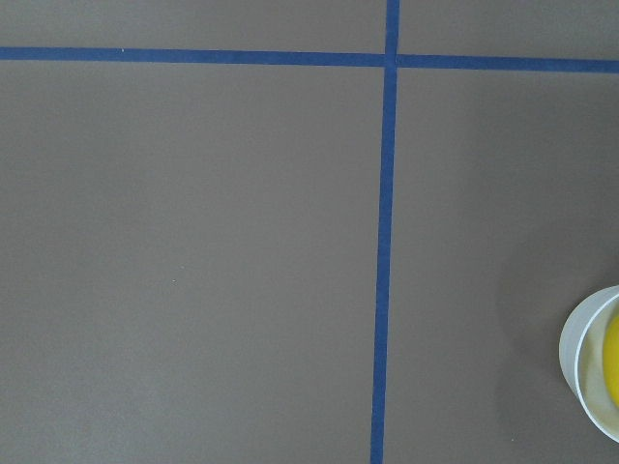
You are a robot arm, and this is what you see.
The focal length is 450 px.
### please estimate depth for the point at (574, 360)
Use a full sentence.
Seen from the camera, the point at (574, 360) lies at a depth of 30.5 cm.

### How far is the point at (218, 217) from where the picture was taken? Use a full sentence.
The distance between the lens and the point at (218, 217) is 35.2 cm.

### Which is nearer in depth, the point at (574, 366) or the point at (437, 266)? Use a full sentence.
From the camera's viewpoint, the closer of the point at (574, 366) and the point at (437, 266) is the point at (574, 366).

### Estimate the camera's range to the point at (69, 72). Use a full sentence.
The z-distance from the camera to the point at (69, 72) is 34.8 cm.

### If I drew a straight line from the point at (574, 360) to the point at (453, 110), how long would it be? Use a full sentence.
The direct distance between the point at (574, 360) and the point at (453, 110) works out to 19.7 cm.

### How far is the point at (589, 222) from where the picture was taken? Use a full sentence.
The point at (589, 222) has a depth from the camera of 34.4 cm.

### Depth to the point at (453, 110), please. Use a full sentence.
The z-distance from the camera to the point at (453, 110) is 34.2 cm.

